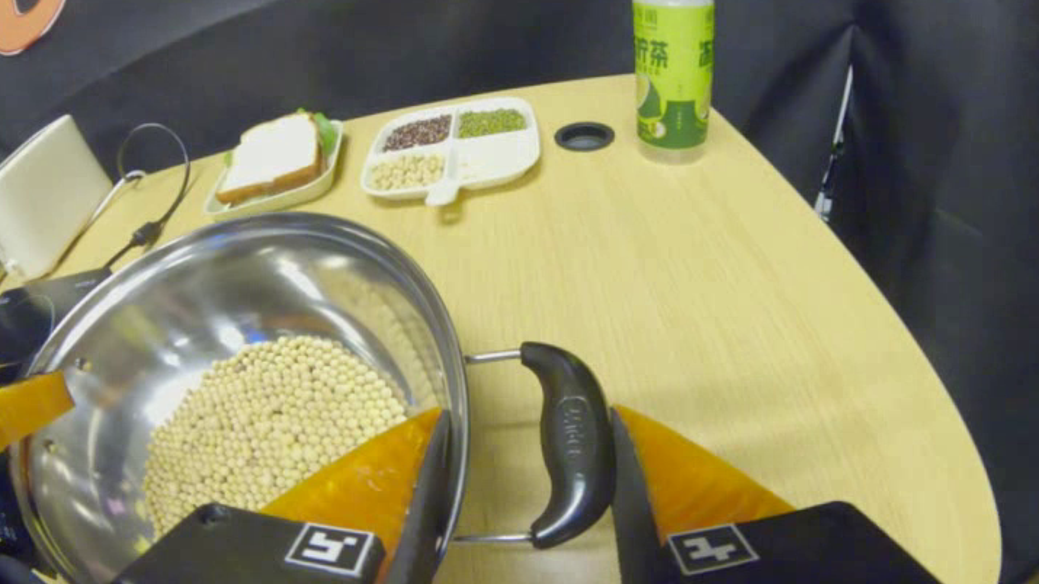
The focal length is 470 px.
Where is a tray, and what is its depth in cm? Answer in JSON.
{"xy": [488, 160], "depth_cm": 40.1}
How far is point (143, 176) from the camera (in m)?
0.565
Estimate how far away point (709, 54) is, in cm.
30.6
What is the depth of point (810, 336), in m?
0.220
